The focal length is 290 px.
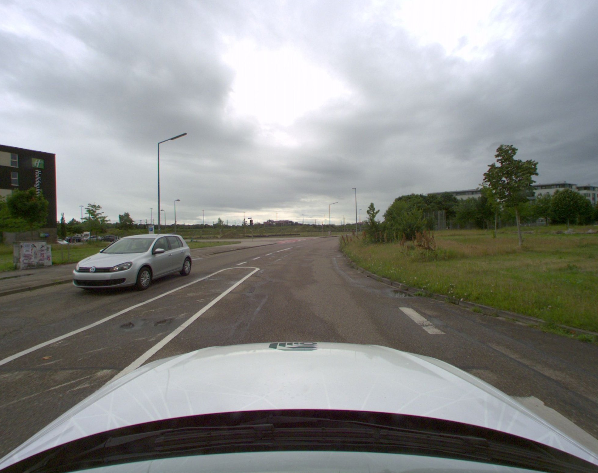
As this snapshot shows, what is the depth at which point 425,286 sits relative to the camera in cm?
720

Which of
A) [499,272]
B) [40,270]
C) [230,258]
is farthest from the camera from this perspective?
[230,258]

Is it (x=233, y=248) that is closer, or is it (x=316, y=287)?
(x=316, y=287)

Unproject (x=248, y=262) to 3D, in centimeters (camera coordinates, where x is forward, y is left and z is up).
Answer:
(1391, 241, -121)

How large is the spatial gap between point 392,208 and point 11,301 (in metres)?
76.8

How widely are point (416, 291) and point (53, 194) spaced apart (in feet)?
214

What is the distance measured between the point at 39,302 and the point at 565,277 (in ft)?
37.6

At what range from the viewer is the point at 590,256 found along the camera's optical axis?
11.2 metres

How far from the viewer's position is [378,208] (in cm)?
4548

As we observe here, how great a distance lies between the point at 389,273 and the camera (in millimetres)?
8865

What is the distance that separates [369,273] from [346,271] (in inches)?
39.5

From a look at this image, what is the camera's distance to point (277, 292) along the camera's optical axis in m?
7.16

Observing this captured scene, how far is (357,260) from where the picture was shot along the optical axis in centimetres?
1302

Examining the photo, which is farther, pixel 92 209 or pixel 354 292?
pixel 92 209

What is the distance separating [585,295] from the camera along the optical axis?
5720 millimetres

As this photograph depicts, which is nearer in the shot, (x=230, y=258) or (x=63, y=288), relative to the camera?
(x=63, y=288)

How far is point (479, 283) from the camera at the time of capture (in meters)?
7.16

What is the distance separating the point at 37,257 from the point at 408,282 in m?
14.5

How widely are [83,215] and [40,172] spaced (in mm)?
21789

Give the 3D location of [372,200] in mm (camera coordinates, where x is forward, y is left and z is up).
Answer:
(45861, -11285, 5425)

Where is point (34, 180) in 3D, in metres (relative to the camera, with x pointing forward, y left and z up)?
(48.84, 45.68, 9.41)

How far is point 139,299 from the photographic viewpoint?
637 centimetres

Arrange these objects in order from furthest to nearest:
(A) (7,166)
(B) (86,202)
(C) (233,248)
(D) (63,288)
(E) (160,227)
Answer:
(A) (7,166)
(B) (86,202)
(C) (233,248)
(E) (160,227)
(D) (63,288)
